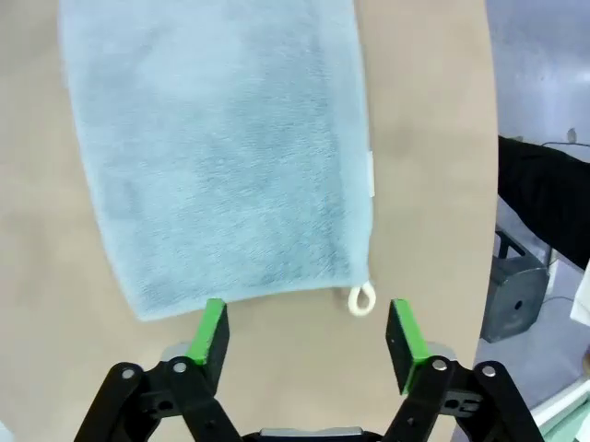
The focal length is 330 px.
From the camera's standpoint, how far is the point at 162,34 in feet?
0.545

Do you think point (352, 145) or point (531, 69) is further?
point (531, 69)

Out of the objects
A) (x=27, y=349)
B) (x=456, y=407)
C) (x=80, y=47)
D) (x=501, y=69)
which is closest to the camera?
(x=456, y=407)

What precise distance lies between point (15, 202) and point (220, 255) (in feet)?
0.548

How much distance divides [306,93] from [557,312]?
2.193 m

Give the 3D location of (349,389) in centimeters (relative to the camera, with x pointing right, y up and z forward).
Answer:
(4.9, -14.7, 27.9)

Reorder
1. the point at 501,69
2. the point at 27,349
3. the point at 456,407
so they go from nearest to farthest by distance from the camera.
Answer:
the point at 456,407, the point at 27,349, the point at 501,69

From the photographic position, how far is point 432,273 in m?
0.248

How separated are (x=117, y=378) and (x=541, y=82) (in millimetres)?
1678

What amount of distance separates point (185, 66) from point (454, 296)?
0.269 metres

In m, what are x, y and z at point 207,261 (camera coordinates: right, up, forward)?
(-0.060, -0.022, 0.219)

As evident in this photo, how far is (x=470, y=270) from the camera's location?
0.833 ft

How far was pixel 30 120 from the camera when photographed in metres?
0.168

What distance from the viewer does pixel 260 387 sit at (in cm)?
26.4

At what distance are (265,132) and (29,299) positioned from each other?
237 millimetres

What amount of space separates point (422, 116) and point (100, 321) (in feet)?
0.926

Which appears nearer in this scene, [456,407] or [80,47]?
[456,407]

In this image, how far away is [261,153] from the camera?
20.0cm

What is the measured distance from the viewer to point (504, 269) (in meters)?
0.878

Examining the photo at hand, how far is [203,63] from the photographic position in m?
0.176

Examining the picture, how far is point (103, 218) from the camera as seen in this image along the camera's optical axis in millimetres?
199

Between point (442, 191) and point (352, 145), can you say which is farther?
point (442, 191)

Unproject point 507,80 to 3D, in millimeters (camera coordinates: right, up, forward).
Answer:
(862, 605, 1078)
